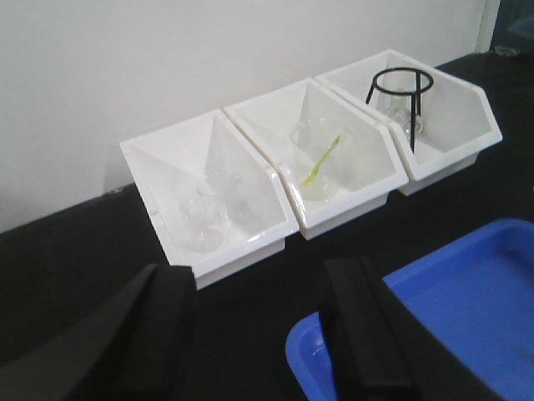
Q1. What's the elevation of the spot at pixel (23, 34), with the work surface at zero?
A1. Its height is 26.7 cm.

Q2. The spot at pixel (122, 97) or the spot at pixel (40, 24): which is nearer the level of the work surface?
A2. The spot at pixel (122, 97) is lower.

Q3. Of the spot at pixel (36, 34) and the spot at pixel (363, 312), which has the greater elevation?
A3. The spot at pixel (363, 312) is higher.

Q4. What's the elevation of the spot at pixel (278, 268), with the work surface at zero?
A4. It's 0.0 cm up.

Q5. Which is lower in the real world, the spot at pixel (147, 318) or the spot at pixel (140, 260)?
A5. The spot at pixel (140, 260) is lower.

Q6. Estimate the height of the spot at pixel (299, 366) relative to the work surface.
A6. Its height is 2.8 cm.

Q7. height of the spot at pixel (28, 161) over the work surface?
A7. Its height is 10.1 cm.

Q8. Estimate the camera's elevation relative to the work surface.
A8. It's 41.8 cm up.

